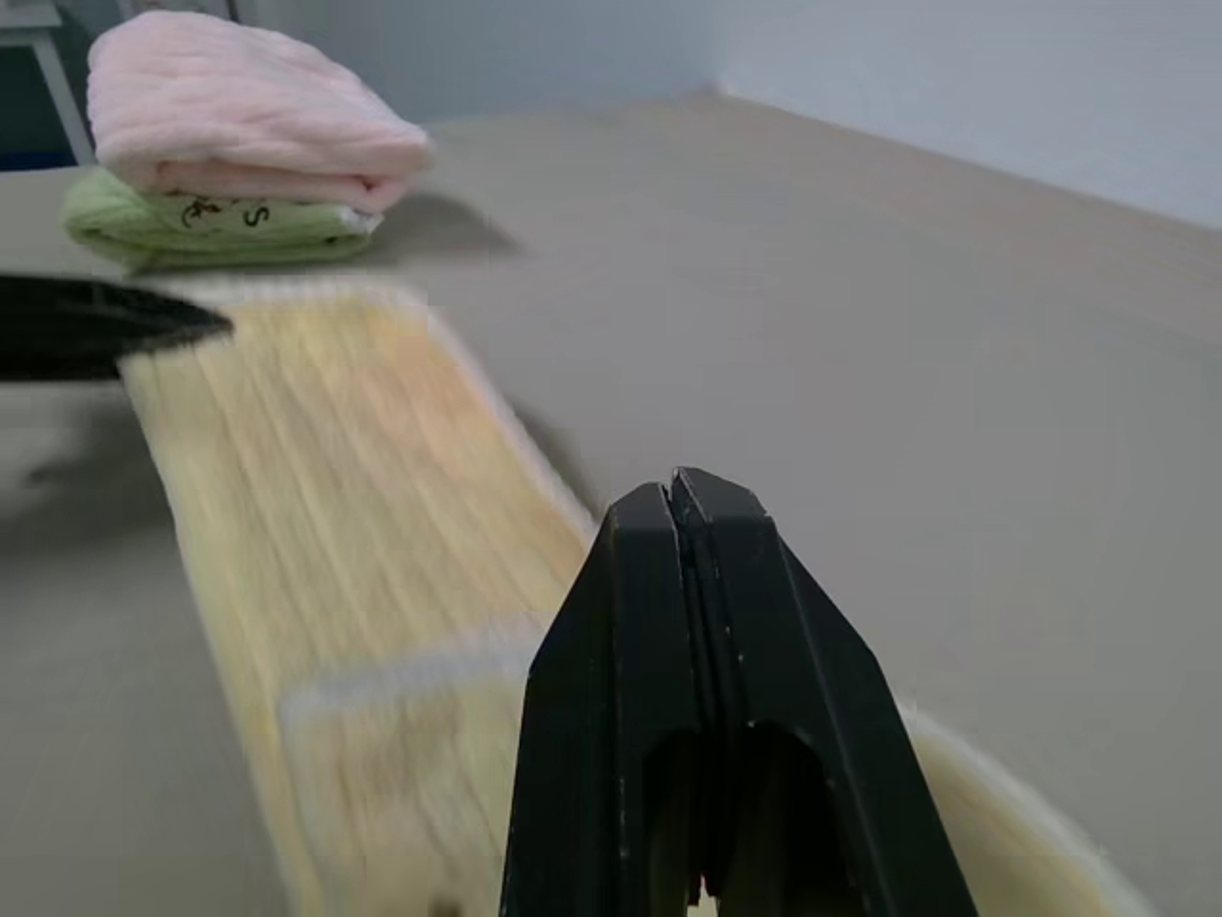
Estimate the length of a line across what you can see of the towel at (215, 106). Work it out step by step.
Physical size ≈ 17.3 cm
Opposite edges: (88, 94), (417, 126)
Apparent size = √((417 − 88)² + (126 − 94)²) = 331 px
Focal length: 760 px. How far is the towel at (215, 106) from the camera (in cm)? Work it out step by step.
Depth = focal length × physical size ÷ apparent size = 760 × 17.3 ÷ 331 = 39.7 cm
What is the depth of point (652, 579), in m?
0.07
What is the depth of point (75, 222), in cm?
39.9
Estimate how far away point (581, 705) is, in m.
0.06
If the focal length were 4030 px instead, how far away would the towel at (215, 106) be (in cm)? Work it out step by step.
Depth = focal length × physical size ÷ apparent size = 4030 × 17.3 ÷ 331 = 210.6 cm
